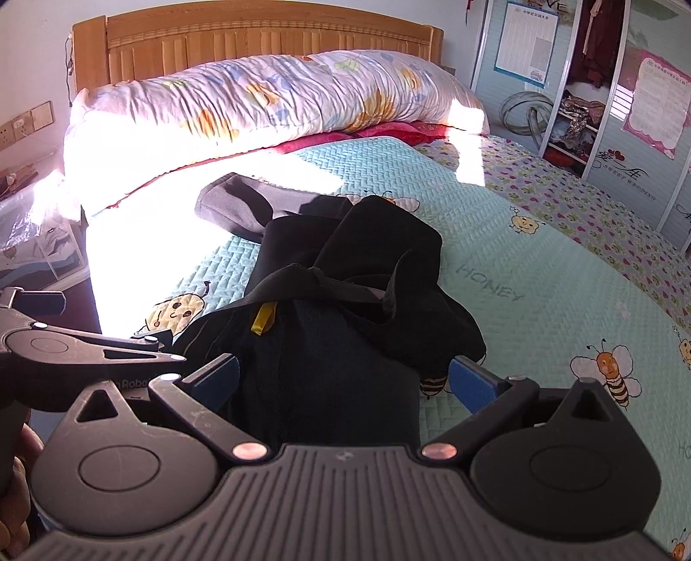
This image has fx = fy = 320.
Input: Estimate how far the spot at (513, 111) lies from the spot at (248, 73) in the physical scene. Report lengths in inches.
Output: 81.3
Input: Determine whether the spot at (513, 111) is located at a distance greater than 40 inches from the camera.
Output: yes
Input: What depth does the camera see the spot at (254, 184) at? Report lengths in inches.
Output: 23.2
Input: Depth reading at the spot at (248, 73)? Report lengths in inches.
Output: 23.6
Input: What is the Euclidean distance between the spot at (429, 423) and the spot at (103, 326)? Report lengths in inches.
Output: 17.1
